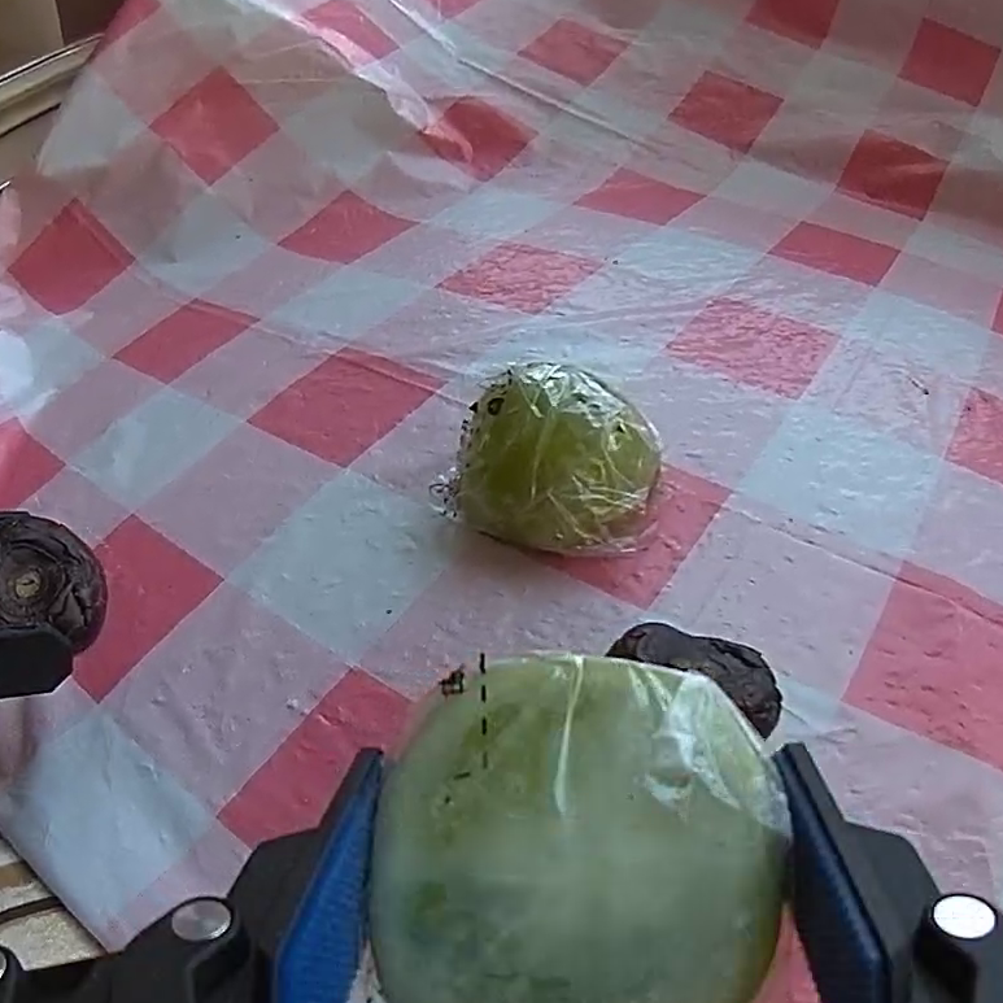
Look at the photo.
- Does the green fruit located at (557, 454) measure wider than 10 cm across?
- No.
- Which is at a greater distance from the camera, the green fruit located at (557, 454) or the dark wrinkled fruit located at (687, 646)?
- The green fruit.
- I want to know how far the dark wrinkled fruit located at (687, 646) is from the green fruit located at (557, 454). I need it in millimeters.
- 66 mm.
